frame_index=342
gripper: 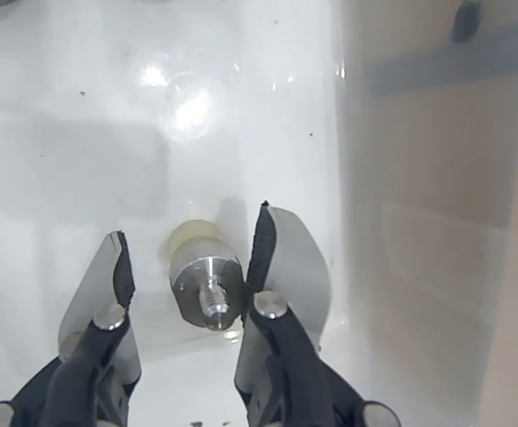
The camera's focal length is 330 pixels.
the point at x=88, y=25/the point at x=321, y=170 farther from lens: point at x=321, y=170
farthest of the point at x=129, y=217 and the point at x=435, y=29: point at x=129, y=217
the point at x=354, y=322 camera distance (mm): 170
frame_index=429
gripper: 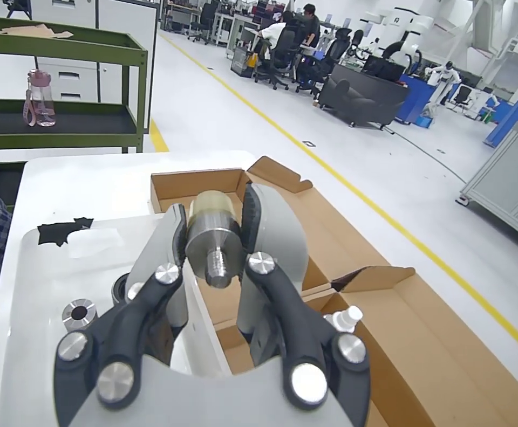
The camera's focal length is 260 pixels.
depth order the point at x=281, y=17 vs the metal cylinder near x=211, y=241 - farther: point at x=281, y=17
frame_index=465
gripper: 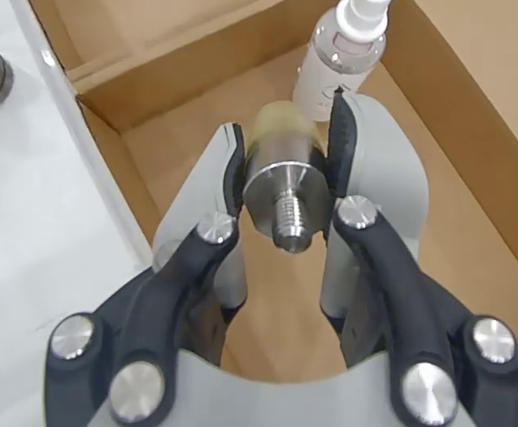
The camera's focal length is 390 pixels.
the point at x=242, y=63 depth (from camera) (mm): 275
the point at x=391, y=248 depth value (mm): 83
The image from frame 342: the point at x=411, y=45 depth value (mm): 110
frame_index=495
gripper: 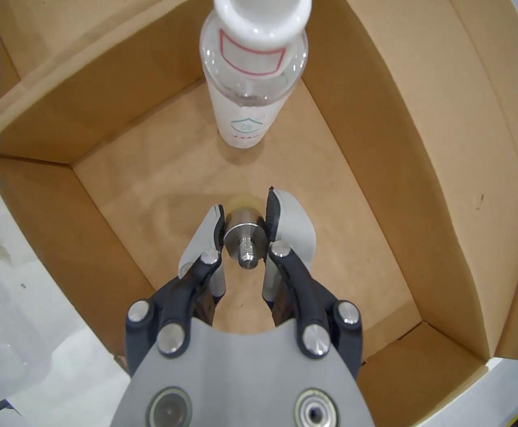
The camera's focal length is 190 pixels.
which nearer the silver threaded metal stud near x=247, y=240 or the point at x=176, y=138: silver threaded metal stud near x=247, y=240
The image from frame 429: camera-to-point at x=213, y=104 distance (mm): 2932
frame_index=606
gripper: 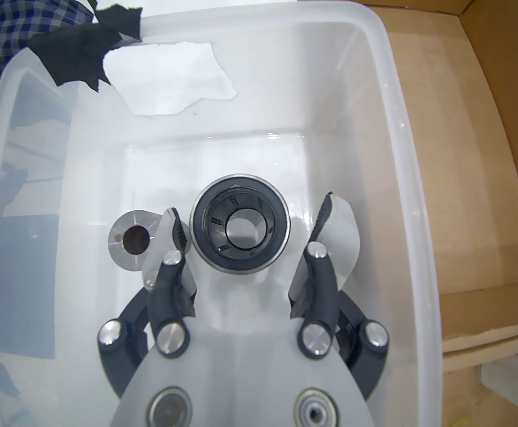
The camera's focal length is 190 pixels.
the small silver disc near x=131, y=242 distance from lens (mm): 122
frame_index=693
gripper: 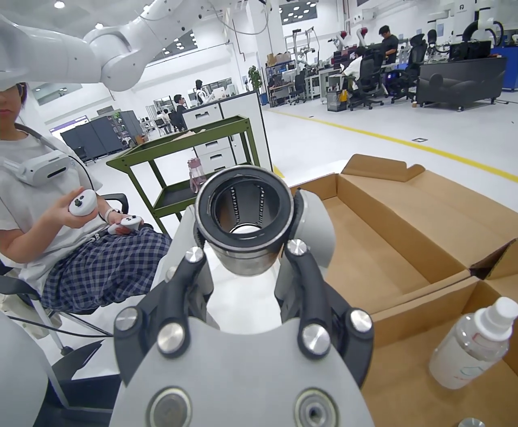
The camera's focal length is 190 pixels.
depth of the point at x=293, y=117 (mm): 4652
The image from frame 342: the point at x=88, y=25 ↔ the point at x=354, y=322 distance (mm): 176
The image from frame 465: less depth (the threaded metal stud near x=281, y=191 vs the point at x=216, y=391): point at x=216, y=391
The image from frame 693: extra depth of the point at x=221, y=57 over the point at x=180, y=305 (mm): 5197
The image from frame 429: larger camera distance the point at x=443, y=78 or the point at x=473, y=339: point at x=443, y=78
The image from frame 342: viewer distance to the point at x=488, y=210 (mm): 97
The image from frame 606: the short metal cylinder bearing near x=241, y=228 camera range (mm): 168
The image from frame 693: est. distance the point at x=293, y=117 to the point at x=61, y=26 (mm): 5950
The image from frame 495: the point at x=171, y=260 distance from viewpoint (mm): 168
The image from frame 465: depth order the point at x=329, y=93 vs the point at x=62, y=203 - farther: point at x=62, y=203
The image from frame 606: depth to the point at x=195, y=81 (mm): 121
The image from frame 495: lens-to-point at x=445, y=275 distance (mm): 139
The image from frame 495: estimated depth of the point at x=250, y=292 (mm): 177
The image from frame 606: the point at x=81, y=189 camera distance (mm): 179
